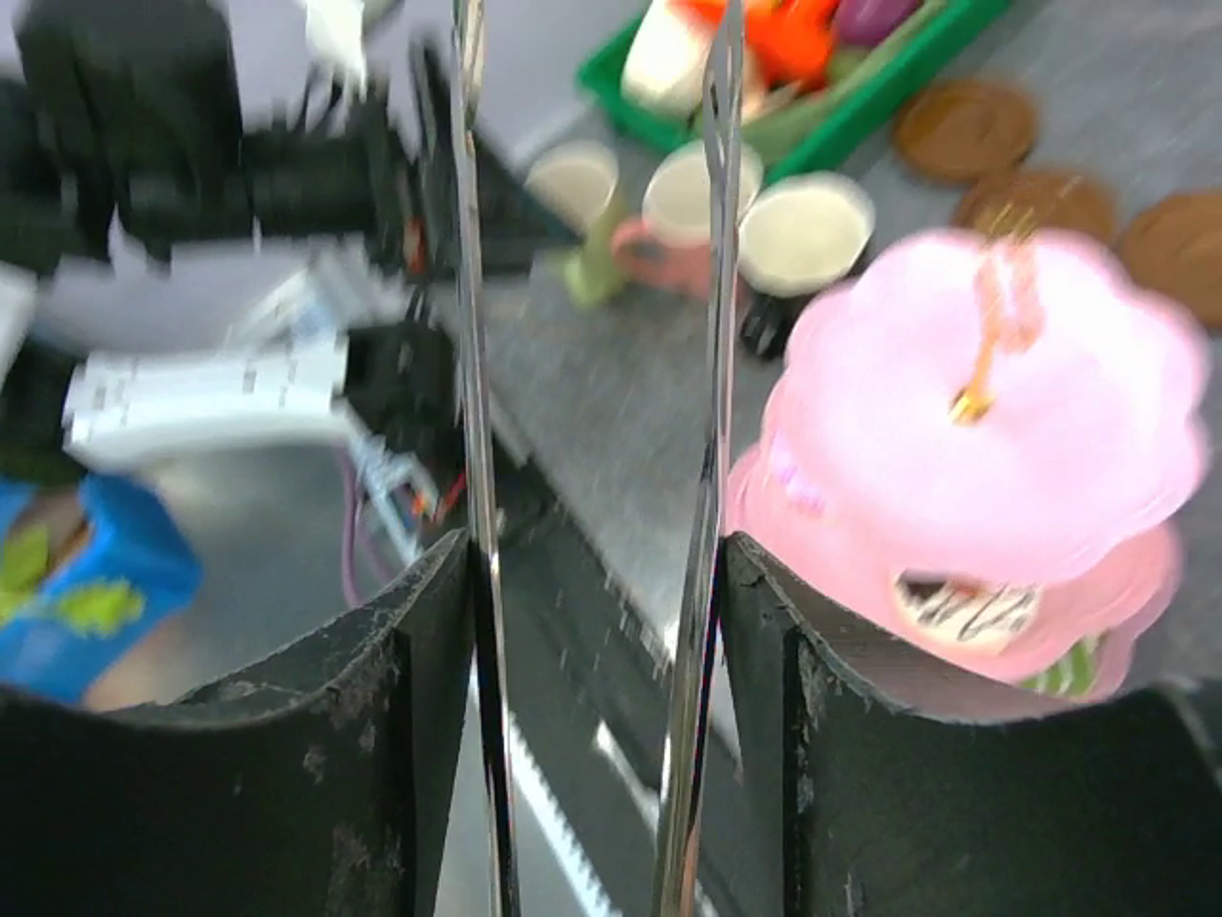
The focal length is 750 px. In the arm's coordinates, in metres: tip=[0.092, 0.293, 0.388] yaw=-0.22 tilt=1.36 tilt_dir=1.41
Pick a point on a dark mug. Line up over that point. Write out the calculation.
Dark mug: at (808, 230)
Spot straight below the gripper: (781, 740)
Gap right in the image ≈ 0.066 m
Gap up in the image ≈ 0.312 m
Image right, in the arm's axes = (cos(yaw), sin(yaw)) = (cos(-0.22), sin(-0.22)) = (0.976, -0.218)
Image up, in the arm's axes = (-sin(yaw), cos(yaw)) = (0.218, 0.976)
Move = gap right × image right + gap up × image up = 0.066 × (0.976, -0.218) + 0.312 × (0.218, 0.976) = (0.132, 0.290) m
Goal = tip + move = (0.092, 0.293) + (0.132, 0.290) = (0.224, 0.583) m
Length of the move = √(0.132² + 0.290²) = 0.319 m
Lined up before moving (within 0.02 m)? 0.319 ≥ 0.02, so no
